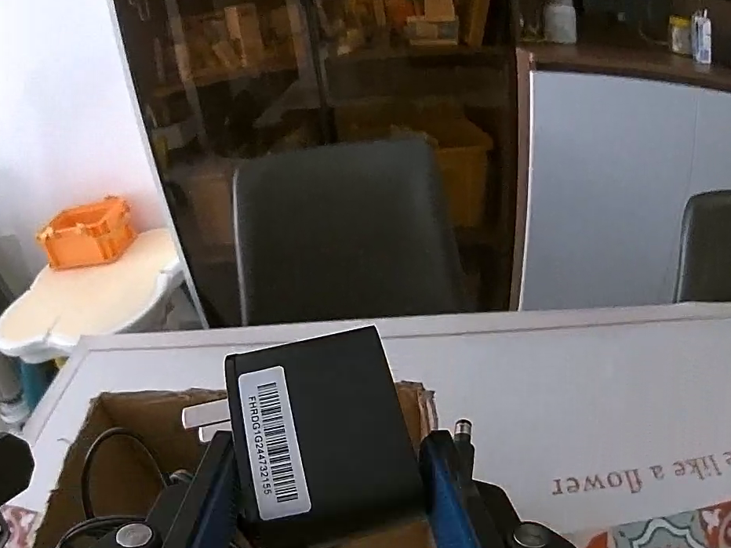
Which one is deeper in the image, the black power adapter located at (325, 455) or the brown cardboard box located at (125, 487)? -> My answer is the brown cardboard box.
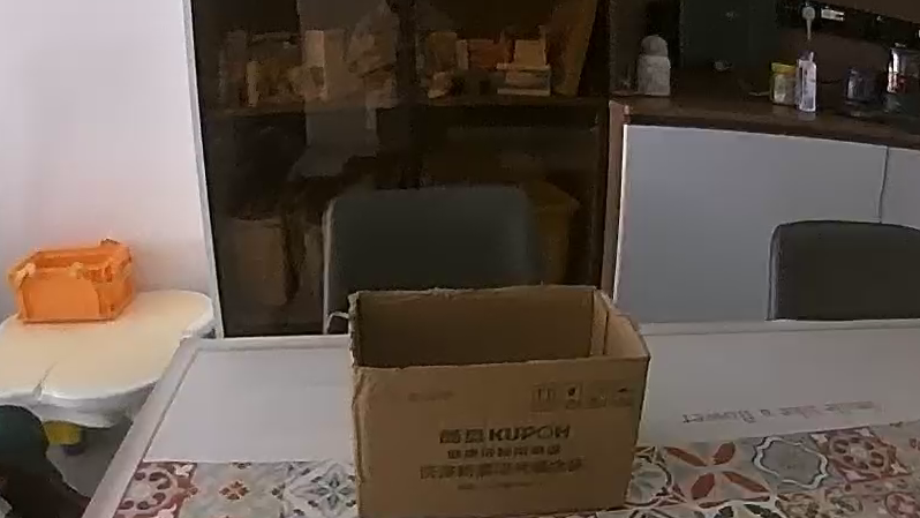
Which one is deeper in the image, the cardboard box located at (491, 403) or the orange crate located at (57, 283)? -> My answer is the orange crate.
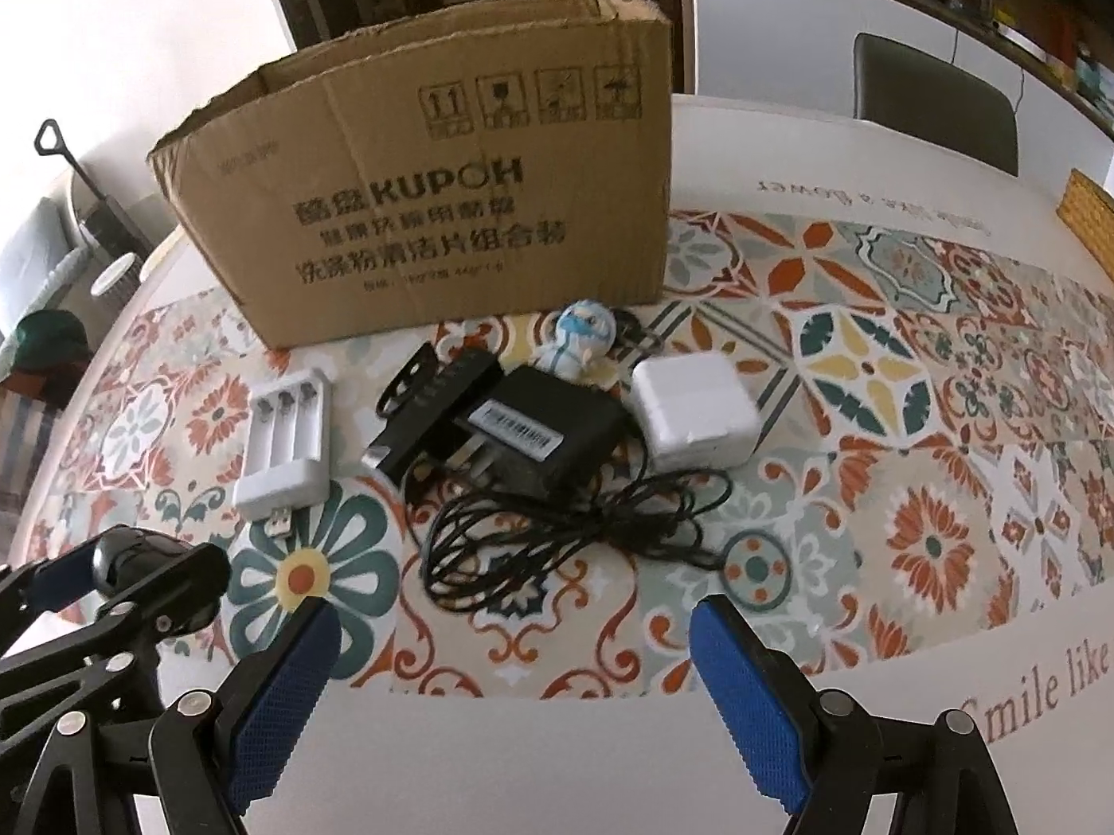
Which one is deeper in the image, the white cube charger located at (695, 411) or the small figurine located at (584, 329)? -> My answer is the small figurine.
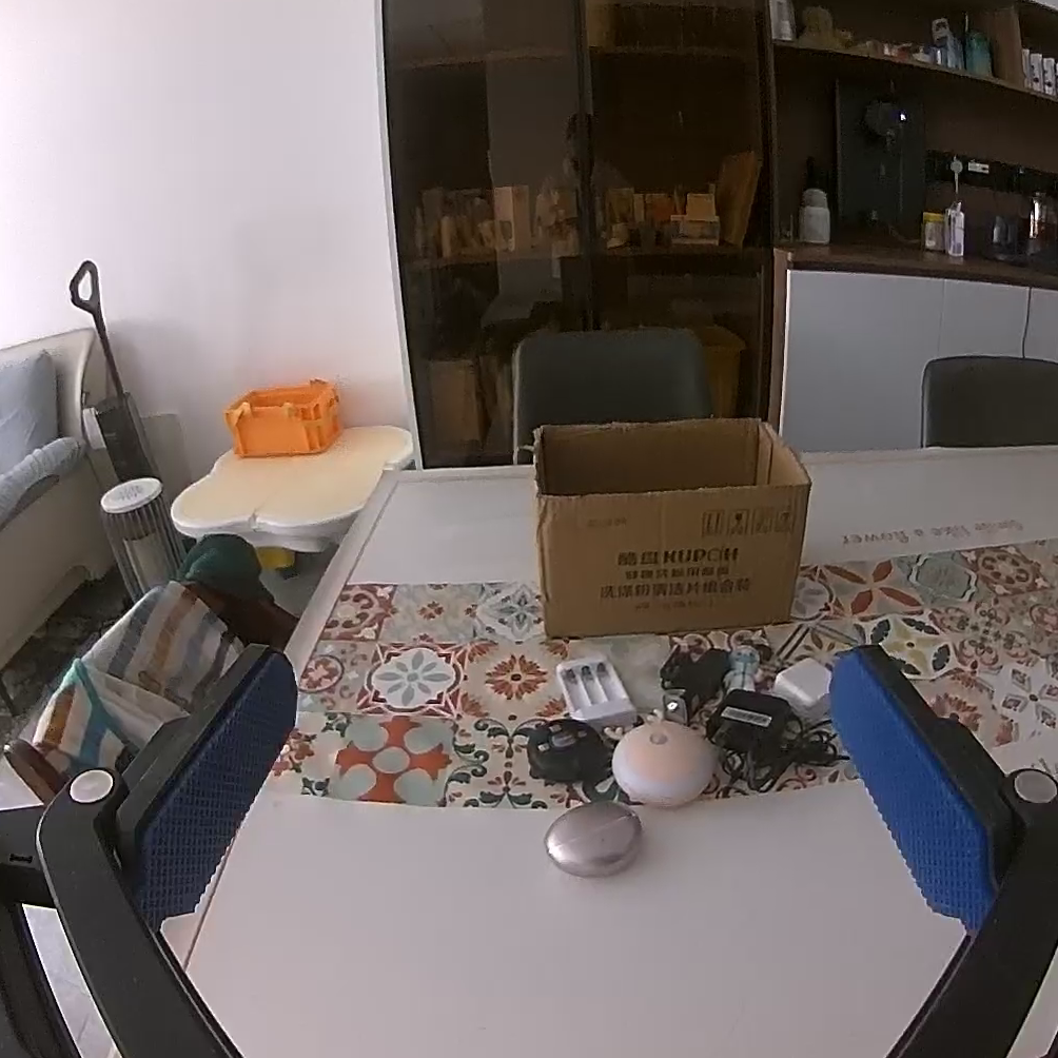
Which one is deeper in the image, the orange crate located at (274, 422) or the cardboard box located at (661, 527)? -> My answer is the orange crate.
